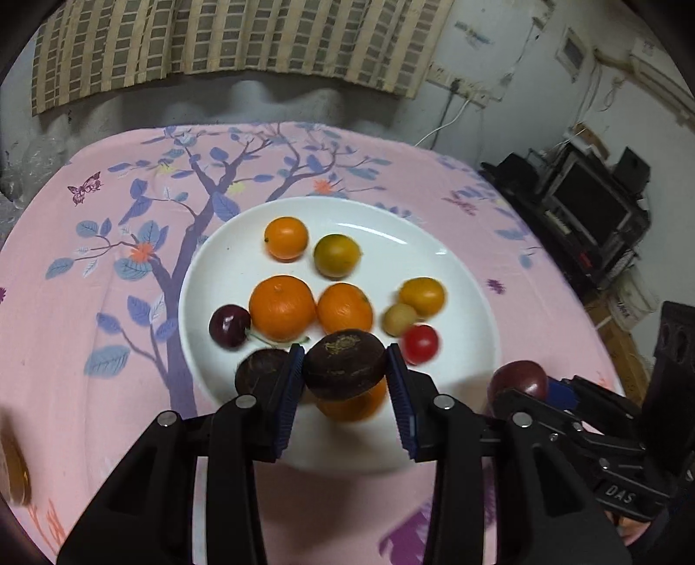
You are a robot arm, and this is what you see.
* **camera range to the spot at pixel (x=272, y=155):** 35.2cm
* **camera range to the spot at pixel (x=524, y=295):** 30.4cm
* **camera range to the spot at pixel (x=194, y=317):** 15.5cm
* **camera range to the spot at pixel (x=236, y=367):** 15.8cm
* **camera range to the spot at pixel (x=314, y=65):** 61.7cm
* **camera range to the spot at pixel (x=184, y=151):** 31.3cm
